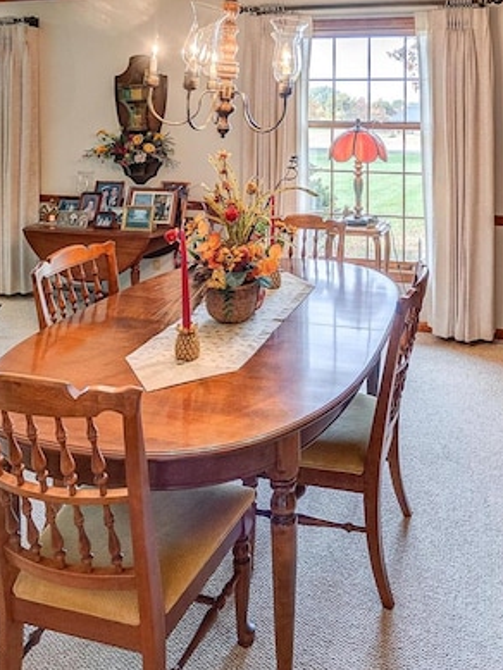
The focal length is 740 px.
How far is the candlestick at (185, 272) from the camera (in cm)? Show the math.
Edges: (183, 228), (187, 329)
True span ≈ 27.6 cm
Span in the image = √((187 - 183)² + (329 - 228)²) = 101 px
Depth = focal length × true span / span in the image = 740 × 27.6 / 101 = 202.2 cm
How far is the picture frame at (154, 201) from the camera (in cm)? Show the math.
Edges: (128, 206), (176, 206)
True span ≈ 35.2 cm
Span in the image = 176 - 128 = 48 px
Depth = focal length × true span / span in the image = 740 × 35.2 / 48 = 542.7 cm
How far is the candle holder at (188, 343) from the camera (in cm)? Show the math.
Edges: (187, 325), (187, 362)
True span ≈ 10.2 cm
Span in the image = 362 - 325 = 37 px
Depth = focal length × true span / span in the image = 740 × 10.2 / 37 = 204.0 cm
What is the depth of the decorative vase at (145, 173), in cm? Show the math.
Edges: (123, 172), (162, 164)
True span ≈ 29.8 cm
Span in the image = √((162 - 123)² + (172 - 164)²) = 40 px
Depth = focal length × true span / span in the image = 740 × 29.8 / 40 = 551.3 cm
